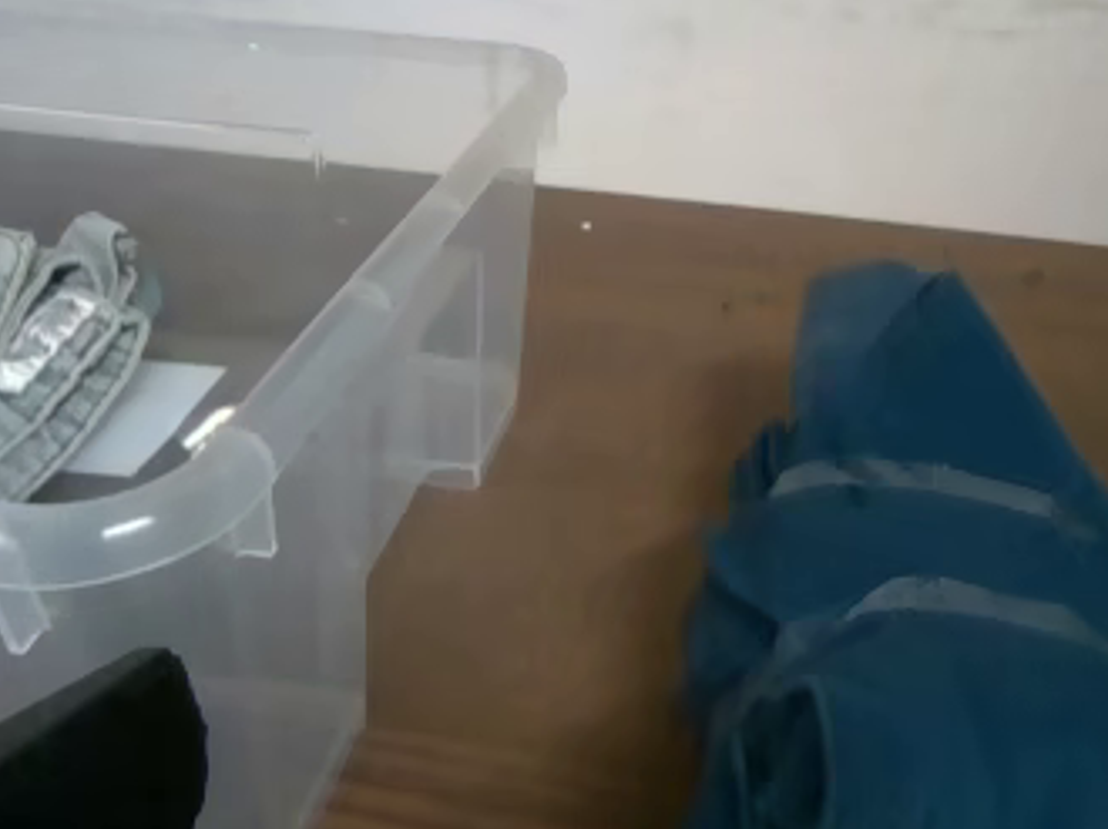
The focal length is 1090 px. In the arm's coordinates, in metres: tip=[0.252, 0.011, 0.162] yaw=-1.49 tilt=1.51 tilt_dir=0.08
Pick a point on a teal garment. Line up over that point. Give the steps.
Teal garment: at (961, 615)
Spot straight below the gripper: below the picture
Offset right in the picture ~ 0.061 m
Offset up in the picture ~ 0.117 m
Picture right, in the arm's axes = (cos(yaw), sin(yaw)) = (cos(-1.49), sin(-1.49)) = (0.081, -0.997)
Picture up, in the arm's axes = (-sin(yaw), cos(yaw)) = (0.997, 0.081)
Move = offset right * picture right + offset up * picture up = 0.061 * (0.081, -0.997) + 0.117 * (0.997, 0.081) = (0.122, -0.051) m
New position = tip + move = (0.252, 0.011) + (0.122, -0.051) = (0.374, -0.040) m
Distance to move = sqrt(0.122**2 + (-0.051)**2) = 0.132 m
Lined up before moving (within 0.02 m)? 0.132 >= 0.02, so no
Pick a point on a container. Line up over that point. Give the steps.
Container: at (125, 525)
Spot straight below the gripper: below the picture
Offset right in the picture ~ -0.093 m
Offset up in the picture ~ 0.069 m
Picture right, in the arm's axes = (cos(yaw), sin(yaw)) = (cos(-1.49), sin(-1.49)) = (0.081, -0.997)
Picture up, in the arm's axes = (-sin(yaw), cos(yaw)) = (0.997, 0.081)
Move = offset right * picture right + offset up * picture up = -0.093 * (0.081, -0.997) + 0.069 * (0.997, 0.081) = (0.061, 0.098) m
New position = tip + move = (0.252, 0.011) + (0.061, 0.098) = (0.313, 0.109) m
Distance to move = sqrt(0.061**2 + 0.098**2) = 0.115 m
Lined up before moving (within 0.02 m)? 0.115 >= 0.02, so no
